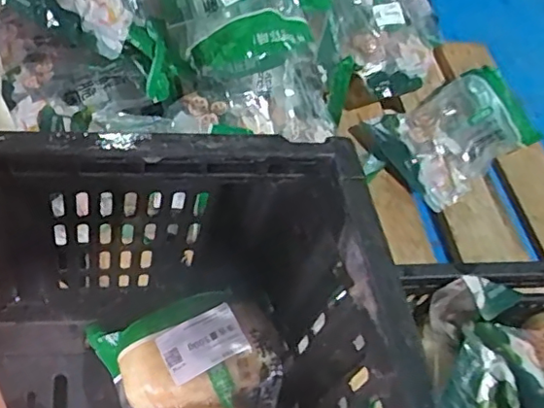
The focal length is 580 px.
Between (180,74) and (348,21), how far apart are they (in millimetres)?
400

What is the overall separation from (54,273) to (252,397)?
0.171 metres

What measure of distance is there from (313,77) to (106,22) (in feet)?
1.221

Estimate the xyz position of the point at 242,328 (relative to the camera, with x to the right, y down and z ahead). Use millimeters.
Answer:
(-22, 89, 417)

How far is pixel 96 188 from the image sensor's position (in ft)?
1.107

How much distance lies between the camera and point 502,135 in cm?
108.3

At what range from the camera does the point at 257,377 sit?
409 millimetres

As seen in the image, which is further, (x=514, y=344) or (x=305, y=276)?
(x=514, y=344)

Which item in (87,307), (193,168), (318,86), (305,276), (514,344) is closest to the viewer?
(193,168)

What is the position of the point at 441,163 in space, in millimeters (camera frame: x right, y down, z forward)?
(268, -64, 1039)

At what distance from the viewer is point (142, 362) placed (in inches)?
16.21

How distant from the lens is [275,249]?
0.440 metres

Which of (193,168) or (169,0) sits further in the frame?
(169,0)

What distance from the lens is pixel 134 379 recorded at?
41.2 cm

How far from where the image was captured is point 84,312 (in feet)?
1.505

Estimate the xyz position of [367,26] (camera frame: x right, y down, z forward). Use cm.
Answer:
(15.8, -30.9, 109.5)

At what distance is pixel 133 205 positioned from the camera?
35.8 cm

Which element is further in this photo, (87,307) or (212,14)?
(212,14)

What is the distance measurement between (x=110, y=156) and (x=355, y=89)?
32.50 inches

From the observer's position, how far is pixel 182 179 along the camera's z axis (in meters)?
0.347

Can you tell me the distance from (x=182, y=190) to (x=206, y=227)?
0.156ft

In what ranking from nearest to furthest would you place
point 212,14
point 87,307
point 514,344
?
1. point 87,307
2. point 514,344
3. point 212,14

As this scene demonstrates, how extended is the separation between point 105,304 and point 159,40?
50.8 centimetres
